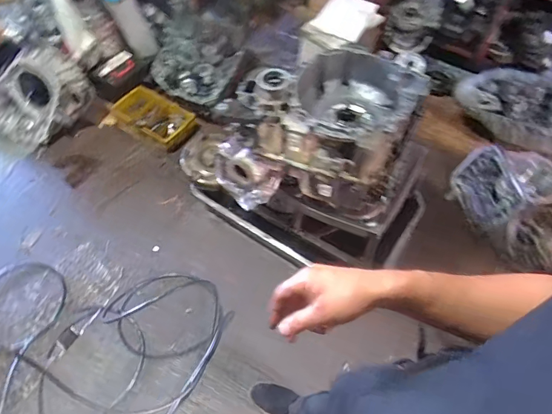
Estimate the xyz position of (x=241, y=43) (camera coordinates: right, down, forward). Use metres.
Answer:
(-0.173, -0.810, 2.122)

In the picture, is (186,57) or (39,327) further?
(186,57)

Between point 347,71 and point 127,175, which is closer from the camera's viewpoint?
point 347,71

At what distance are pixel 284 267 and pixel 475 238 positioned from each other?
0.788 meters

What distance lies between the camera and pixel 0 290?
152.2 cm

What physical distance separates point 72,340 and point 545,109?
2.054 metres

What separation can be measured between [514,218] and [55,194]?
182.4 centimetres

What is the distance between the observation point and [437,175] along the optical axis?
1738mm

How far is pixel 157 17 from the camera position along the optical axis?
2125mm

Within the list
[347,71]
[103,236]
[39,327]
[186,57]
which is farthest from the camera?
[186,57]

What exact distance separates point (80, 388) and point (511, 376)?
138.7 centimetres

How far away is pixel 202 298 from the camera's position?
4.897 feet

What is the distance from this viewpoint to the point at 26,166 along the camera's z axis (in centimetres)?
178.8

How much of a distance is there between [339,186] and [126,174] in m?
1.205

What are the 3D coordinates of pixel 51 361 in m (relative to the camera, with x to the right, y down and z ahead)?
(-0.732, 0.504, 1.393)

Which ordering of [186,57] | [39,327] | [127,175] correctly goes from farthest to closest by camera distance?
[127,175] → [186,57] → [39,327]

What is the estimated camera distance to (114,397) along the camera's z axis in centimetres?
135.2

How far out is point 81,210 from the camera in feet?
5.550

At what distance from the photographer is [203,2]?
2183 mm

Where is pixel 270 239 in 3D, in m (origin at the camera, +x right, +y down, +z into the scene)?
(-0.018, 0.114, 1.512)

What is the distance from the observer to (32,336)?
141.5 cm

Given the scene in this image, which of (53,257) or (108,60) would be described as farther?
(108,60)

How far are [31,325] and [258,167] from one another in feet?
3.171
